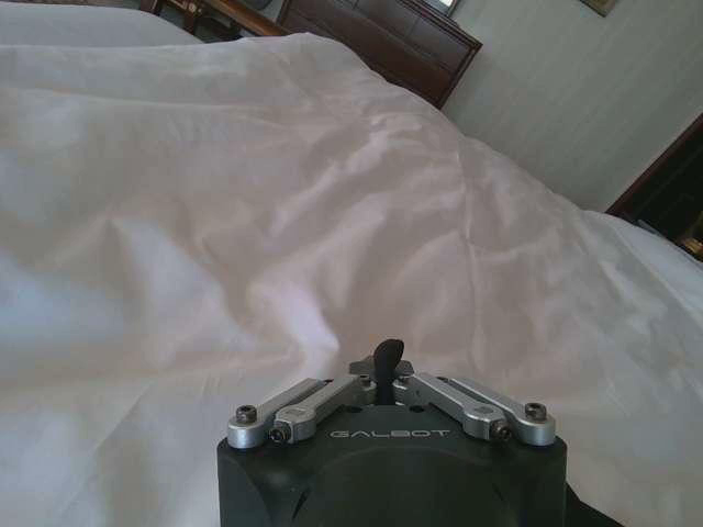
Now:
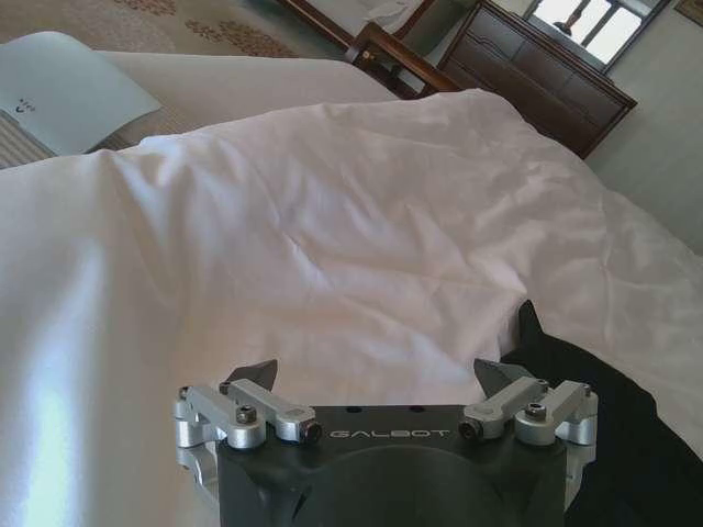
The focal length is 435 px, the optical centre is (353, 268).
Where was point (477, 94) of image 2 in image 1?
[306, 39]
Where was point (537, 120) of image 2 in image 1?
[391, 69]
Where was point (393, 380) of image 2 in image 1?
out of view
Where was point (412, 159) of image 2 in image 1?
[153, 133]
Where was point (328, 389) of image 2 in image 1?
out of view
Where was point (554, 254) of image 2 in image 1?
[398, 241]
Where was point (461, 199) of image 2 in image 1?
[254, 183]
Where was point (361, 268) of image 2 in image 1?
out of view
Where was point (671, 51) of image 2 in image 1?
out of view
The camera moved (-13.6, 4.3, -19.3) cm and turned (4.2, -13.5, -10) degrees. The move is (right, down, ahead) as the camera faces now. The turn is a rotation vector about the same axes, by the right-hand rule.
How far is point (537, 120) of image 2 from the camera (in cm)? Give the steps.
Match in image 1: (391, 69)
Lens distortion: small
With the camera's turn undone = (391, 69) rotated by (-4.2, 13.5, 10) degrees = (528, 115)
Parallax in x = 528 − 537 = -9 px, too small to triangulate
Estimated depth ≈ 267.5 cm
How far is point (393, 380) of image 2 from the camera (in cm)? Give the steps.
Match in image 1: out of view, so can't triangulate
Estimated depth ≈ 30.1 cm
